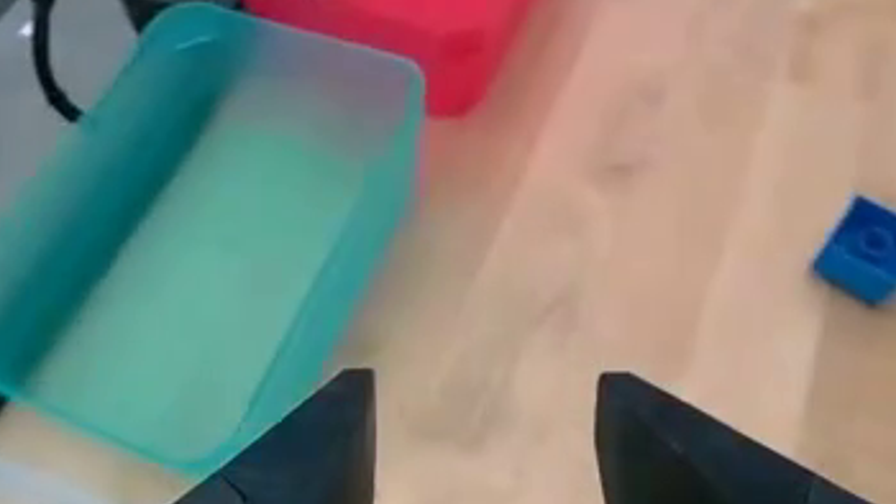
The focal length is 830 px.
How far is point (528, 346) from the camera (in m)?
0.344
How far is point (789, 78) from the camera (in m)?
0.406
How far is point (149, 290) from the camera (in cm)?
36.6
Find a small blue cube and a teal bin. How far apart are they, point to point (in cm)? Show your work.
Small blue cube: pixel (874, 246), depth ≈ 34.0 cm
Teal bin: pixel (152, 303), depth ≈ 36.3 cm
Gap in the image plane ≈ 30.5 cm
Depth gap = 36.3 - 34.0 = 2.3 cm
Straight-line distance = √(gap in the image plane² + depth gap²) = √(30.5² + 2.3²) = 30.6 cm
